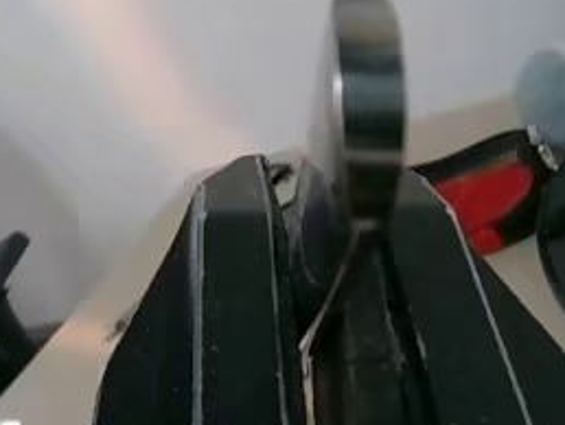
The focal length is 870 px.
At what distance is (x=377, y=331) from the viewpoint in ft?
0.23

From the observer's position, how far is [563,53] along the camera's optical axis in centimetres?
57.3

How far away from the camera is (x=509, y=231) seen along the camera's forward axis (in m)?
0.56

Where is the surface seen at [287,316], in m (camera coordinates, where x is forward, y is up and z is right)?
(0.068, -0.008, 0.000)

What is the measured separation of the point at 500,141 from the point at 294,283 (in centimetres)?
57.9

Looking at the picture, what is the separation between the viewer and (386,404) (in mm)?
66

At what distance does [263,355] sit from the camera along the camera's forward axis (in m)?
0.07

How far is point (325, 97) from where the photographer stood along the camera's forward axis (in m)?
0.06

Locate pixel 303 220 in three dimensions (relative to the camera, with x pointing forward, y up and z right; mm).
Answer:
(72, 0, 2)

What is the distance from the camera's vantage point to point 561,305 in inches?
19.60

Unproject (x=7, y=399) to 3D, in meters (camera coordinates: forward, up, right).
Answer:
(0.817, -0.174, -0.257)

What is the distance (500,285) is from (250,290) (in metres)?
0.02

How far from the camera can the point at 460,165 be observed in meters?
0.64

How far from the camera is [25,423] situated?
76.2 centimetres
